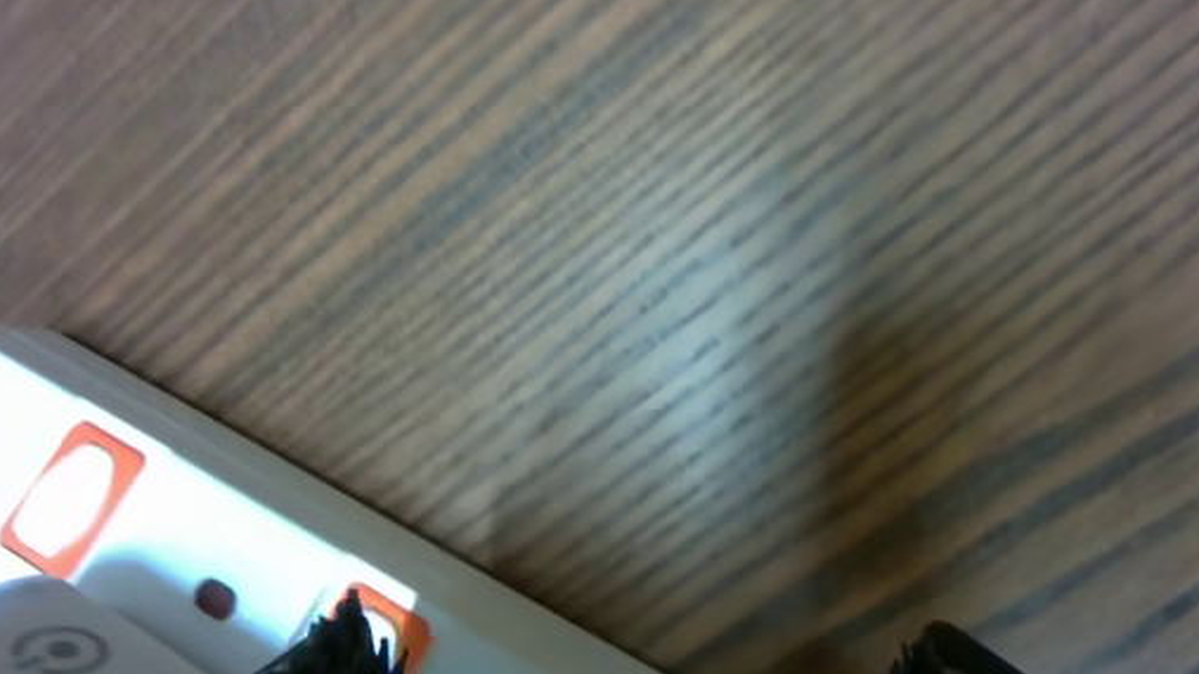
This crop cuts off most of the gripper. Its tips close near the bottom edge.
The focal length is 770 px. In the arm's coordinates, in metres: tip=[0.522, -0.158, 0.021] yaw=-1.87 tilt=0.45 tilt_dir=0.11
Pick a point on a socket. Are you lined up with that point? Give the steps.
Socket: pixel (171, 606)
Going straight down, the gripper lands at: (690, 598)
Offset right in the picture ≈ -0.072 m
Offset up in the picture ≈ 0.001 m
Picture right, in the arm's axes = (cos(yaw), sin(yaw)) = (cos(-1.87), sin(-1.87)) = (-0.295, -0.956)
Picture up, in the arm's axes = (-sin(yaw), cos(yaw)) = (0.956, -0.295)
Move = offset right × picture right + offset up × picture up = -0.072 × (-0.295, -0.956) + 0.001 × (0.956, -0.295) = (0.022, 0.069) m
New position = tip + move = (0.522, -0.158) + (0.022, 0.069) = (0.544, -0.089) m
Distance to move = √(0.022² + 0.069²) = 0.072 m
Lined up (within 0.02 m)? 0.072 ≥ 0.02, so no
